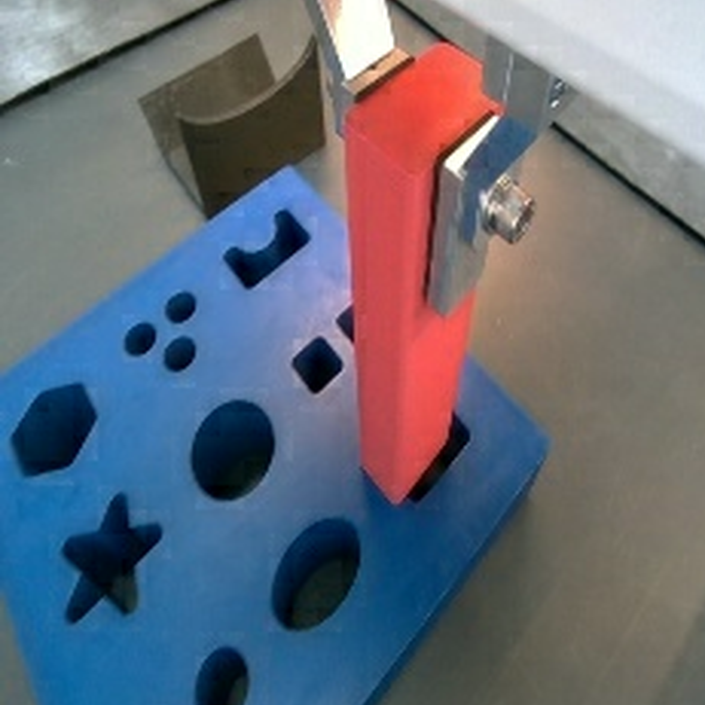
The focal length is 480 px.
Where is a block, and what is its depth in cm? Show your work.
Pixel: (193, 532)
Endpoints: (62, 334), (390, 679)
Size in the image = sqrt((390 - 62)^2 + (679 - 334)^2) = 476 px
Actual size: about 23.1 cm
Distance from the camera = focal length * actual size / size in the image = 480 * 23.1 / 476 = 23.3 cm
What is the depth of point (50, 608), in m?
0.210
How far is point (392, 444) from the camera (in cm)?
19.4
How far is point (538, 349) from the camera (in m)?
0.331
